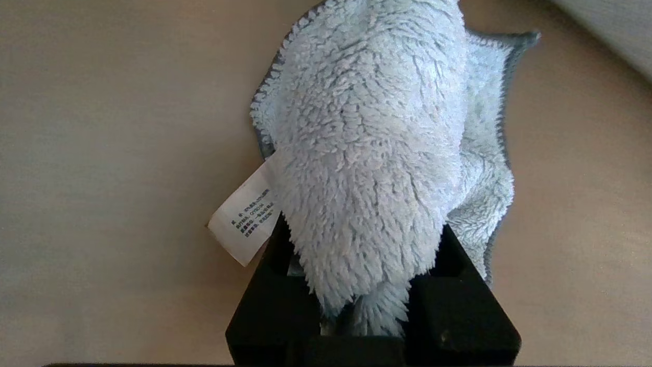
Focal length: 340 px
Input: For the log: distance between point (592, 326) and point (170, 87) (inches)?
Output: 12.6 in
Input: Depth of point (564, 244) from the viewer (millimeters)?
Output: 233 mm
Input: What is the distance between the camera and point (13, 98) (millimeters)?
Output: 161 mm
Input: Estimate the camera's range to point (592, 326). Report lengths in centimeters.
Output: 24.4 cm
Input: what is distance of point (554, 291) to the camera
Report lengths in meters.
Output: 0.234 m
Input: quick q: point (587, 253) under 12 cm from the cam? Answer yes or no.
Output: no
